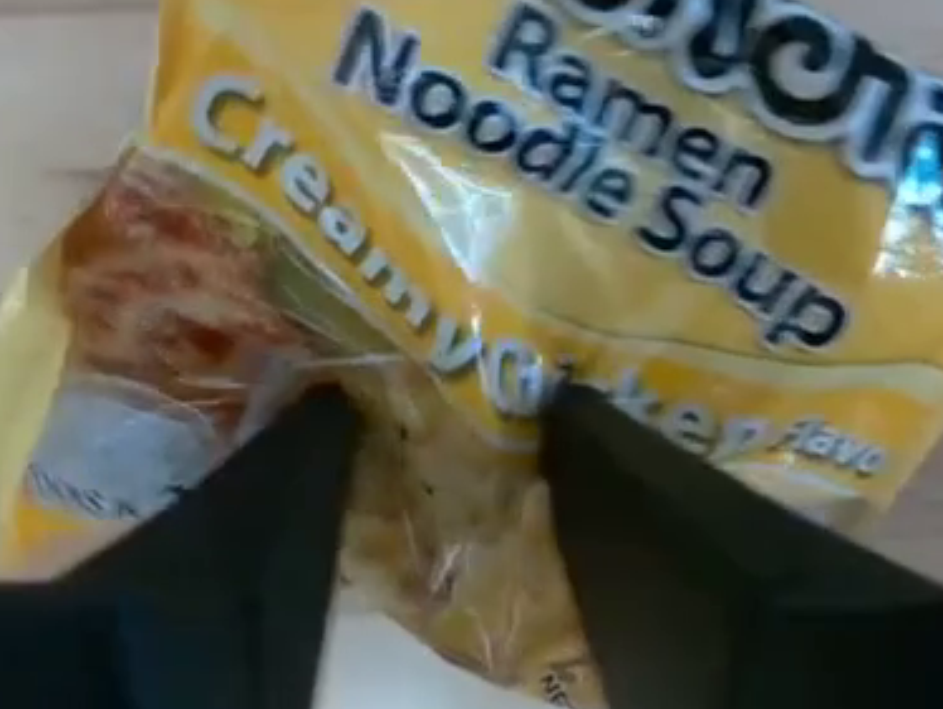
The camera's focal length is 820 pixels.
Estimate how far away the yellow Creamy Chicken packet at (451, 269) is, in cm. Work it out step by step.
Actual span ~ 9.8 cm
Endpoints: (132, 146), (927, 453)
Span in the image = sqrt((927 - 132)**2 + (453 - 146)**2) = 852 px
Depth = focal length * actual span / span in the image = 820 * 9.8 / 852 = 9.4 cm
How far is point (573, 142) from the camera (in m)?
0.085
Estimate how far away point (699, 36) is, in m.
0.083
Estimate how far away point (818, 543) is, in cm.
6.4
